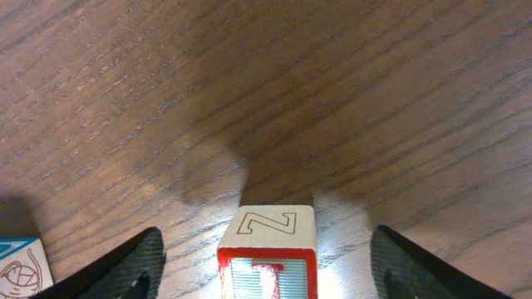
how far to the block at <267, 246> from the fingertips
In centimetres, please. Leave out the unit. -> 1.8
